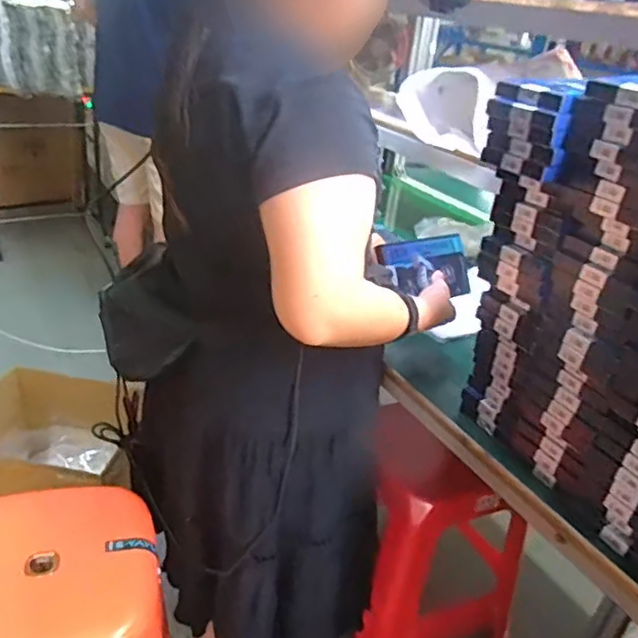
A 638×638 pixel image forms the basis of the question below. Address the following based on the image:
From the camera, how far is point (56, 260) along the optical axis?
2.699 metres

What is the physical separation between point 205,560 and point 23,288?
209.8 centimetres

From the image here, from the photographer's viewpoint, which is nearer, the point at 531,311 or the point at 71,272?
the point at 531,311

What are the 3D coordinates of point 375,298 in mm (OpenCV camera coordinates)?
(62, -22, 660)

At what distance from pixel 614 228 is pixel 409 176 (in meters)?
1.122

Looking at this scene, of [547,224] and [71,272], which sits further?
[71,272]

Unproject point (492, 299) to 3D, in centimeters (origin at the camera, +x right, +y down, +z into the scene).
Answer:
(20.8, -2.3, 72.0)

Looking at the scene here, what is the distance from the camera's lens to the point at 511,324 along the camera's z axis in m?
0.696

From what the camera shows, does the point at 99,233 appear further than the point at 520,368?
Yes

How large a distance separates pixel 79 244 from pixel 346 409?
2.297 m

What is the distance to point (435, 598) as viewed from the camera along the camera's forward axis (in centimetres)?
125.1

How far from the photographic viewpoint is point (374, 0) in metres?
0.669

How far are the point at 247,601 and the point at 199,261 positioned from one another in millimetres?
480

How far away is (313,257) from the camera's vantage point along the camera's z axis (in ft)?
1.963

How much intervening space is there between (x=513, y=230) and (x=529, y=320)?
0.339ft

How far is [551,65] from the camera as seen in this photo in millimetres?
1147

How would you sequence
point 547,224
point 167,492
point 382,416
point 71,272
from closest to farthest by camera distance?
point 547,224 → point 167,492 → point 382,416 → point 71,272

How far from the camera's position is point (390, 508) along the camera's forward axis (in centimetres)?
106.6

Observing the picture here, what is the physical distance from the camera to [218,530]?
33.16 inches

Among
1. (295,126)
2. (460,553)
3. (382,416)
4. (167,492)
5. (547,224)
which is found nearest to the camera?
(295,126)

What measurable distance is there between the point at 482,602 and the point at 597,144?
1.025 metres

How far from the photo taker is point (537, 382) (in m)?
0.676

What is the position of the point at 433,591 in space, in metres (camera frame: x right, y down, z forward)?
(0.240, 0.571, 1.256)
